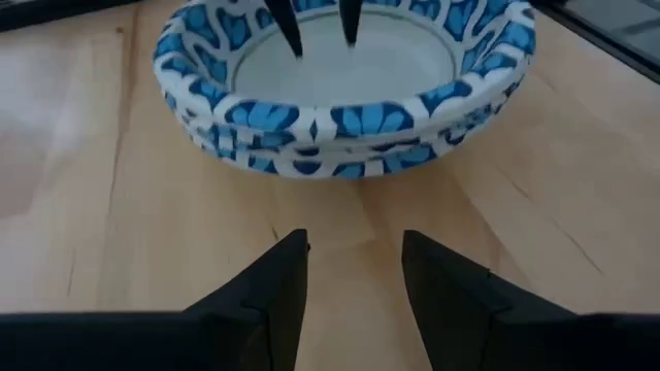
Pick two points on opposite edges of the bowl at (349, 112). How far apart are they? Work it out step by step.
Physical size ≈ 13.7 cm
Opposite edges: (161, 89), (515, 89)
Size in the image = 515 - 161 = 354 px
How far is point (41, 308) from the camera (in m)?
0.155
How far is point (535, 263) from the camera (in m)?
0.145
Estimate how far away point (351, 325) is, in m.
0.137
